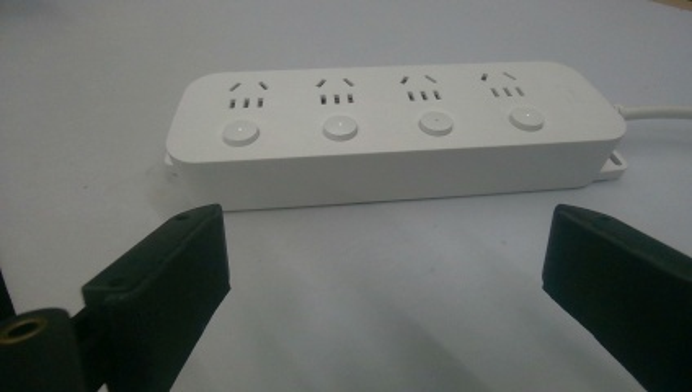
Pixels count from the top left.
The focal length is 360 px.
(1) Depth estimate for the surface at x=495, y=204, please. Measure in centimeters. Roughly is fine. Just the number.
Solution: 17
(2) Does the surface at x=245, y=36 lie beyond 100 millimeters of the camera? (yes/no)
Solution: Yes.
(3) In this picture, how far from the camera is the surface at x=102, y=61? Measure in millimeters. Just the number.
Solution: 243
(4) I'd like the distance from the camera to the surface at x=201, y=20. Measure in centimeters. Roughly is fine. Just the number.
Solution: 29
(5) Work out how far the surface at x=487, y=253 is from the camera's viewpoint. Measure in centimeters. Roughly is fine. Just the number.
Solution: 15
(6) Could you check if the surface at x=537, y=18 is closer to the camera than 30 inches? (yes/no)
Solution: Yes.
